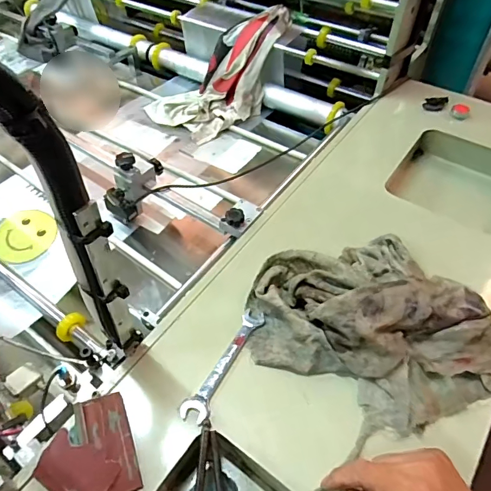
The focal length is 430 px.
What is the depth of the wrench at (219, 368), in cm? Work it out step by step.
Opposite edges: (248, 309), (184, 420)
True span across the line of sight: about 13.9 cm
Span in the image = sqrt((248 - 184)^2 + (420 - 309)^2) = 128 px
Distance = focal length * true span / span in the image = 430 * 13.9 / 128 = 46.7 cm
